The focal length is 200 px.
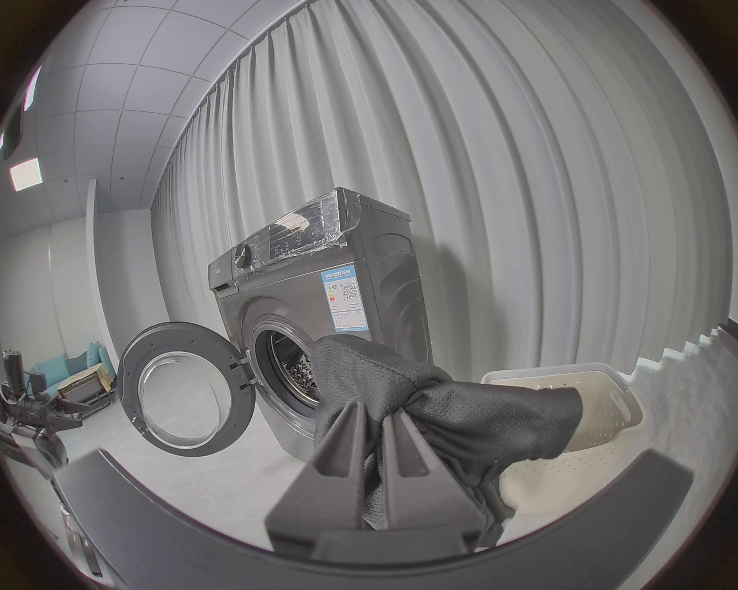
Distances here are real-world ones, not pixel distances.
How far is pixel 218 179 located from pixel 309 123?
93.7cm

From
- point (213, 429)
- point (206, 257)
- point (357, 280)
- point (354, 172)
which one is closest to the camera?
point (357, 280)

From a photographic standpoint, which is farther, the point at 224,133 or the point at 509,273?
the point at 224,133

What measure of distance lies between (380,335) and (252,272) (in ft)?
1.070

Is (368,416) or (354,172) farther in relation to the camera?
(354,172)

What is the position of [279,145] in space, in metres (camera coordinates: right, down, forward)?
(-0.519, -0.860, 0.922)

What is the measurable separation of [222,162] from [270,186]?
65.8 cm

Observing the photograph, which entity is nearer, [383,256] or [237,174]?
[383,256]

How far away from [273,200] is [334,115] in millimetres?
592

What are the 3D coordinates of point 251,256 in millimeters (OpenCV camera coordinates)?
(-273, -89, 417)

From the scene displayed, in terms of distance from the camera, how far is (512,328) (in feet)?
2.356

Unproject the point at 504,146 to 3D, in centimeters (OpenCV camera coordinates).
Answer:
(48.5, -53.4, 52.6)

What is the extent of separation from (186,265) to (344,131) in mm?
2370

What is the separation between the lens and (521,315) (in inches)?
26.62

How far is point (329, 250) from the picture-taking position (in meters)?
0.319

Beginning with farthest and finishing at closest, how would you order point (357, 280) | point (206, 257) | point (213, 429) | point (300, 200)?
point (206, 257)
point (300, 200)
point (213, 429)
point (357, 280)

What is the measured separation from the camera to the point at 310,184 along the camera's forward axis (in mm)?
891

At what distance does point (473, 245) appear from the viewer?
69.6 centimetres

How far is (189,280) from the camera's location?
72.92 inches

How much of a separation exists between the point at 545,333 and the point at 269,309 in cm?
100.7

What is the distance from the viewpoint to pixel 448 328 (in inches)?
33.71

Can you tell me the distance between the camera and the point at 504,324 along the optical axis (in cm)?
74.7

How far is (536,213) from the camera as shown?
57.9 centimetres
